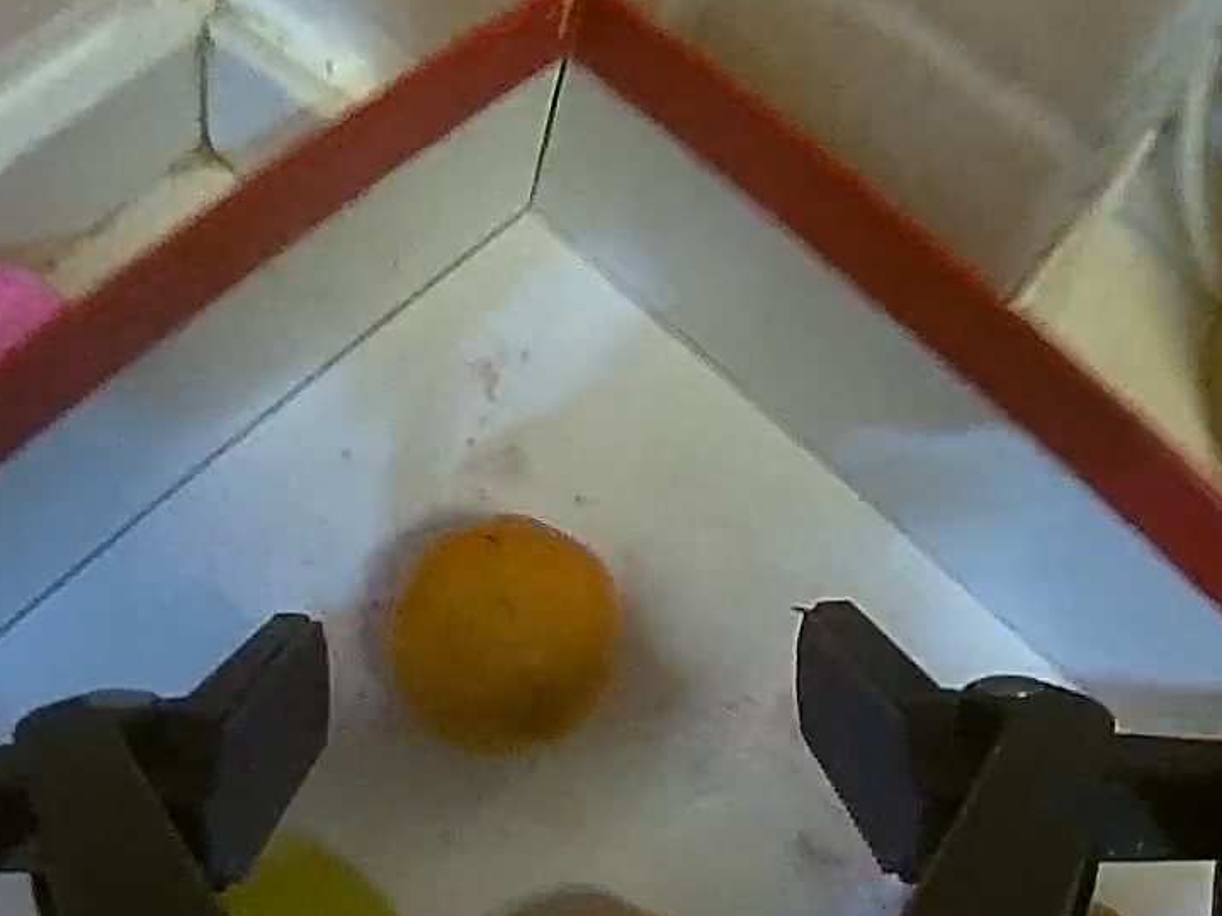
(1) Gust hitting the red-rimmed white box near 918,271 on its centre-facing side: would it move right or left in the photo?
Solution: right
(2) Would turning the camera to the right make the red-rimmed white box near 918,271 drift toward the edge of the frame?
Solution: no
